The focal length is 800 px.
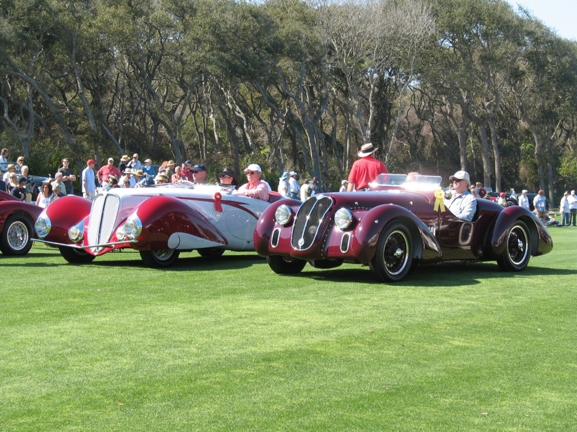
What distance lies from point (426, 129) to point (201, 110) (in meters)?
22.9

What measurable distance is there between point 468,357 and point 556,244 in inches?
548

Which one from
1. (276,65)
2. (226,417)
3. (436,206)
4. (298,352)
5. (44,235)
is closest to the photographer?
(226,417)

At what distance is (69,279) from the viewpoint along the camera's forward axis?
9.95 m

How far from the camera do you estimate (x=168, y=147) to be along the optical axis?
185ft

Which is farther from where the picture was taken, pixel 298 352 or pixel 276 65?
pixel 276 65

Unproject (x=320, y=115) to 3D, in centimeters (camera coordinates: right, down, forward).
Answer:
(185, -582, 4588)

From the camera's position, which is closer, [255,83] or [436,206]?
[436,206]

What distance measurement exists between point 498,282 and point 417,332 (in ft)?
11.6

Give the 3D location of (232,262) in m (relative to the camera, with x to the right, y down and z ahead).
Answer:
(-0.88, 0.72, 12.44)

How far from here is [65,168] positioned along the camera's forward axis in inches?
786

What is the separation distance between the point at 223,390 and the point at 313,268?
664 cm

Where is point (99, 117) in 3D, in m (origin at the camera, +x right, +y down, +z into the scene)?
(-11.07, -5.78, 46.62)

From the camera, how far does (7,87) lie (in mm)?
44094

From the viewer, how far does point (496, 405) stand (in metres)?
4.51

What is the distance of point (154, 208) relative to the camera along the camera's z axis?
11.2 meters

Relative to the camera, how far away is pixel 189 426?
13.5ft

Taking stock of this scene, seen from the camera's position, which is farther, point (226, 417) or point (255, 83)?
point (255, 83)

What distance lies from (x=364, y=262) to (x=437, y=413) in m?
4.99

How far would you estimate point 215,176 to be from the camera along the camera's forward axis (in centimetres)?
3828

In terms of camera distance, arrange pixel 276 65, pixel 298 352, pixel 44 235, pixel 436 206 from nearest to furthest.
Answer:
pixel 298 352, pixel 436 206, pixel 44 235, pixel 276 65

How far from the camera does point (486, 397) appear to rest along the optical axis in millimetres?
4672

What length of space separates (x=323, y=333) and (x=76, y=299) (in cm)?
300
